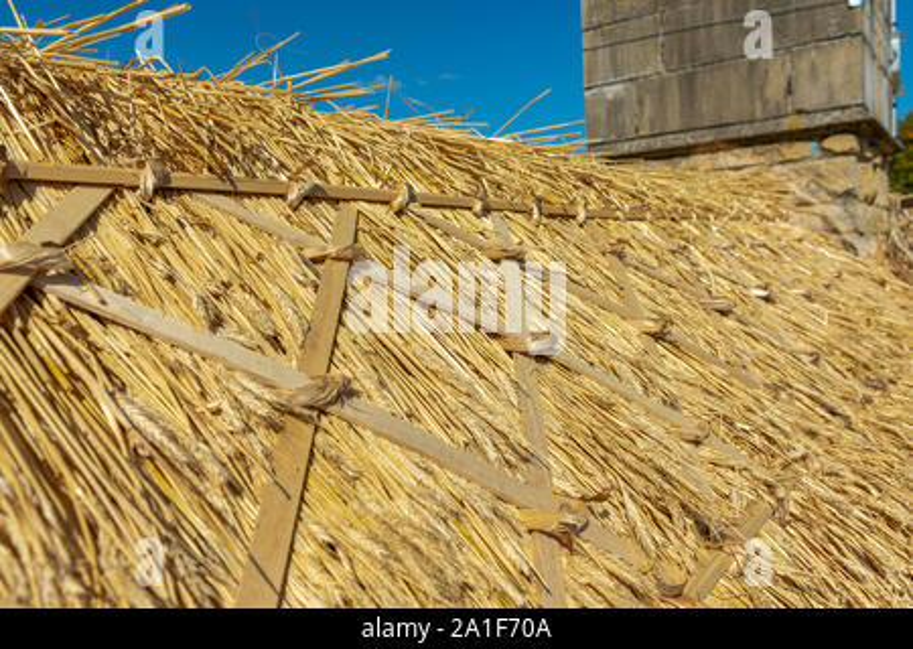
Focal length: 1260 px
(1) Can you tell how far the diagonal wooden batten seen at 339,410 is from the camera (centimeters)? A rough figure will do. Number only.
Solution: 142
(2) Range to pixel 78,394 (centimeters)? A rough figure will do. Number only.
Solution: 127
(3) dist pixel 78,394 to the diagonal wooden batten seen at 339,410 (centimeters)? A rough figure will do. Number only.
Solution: 29
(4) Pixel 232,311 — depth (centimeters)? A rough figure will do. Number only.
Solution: 149
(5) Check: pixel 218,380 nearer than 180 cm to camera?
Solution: yes
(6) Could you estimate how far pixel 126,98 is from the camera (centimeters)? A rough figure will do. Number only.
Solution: 169
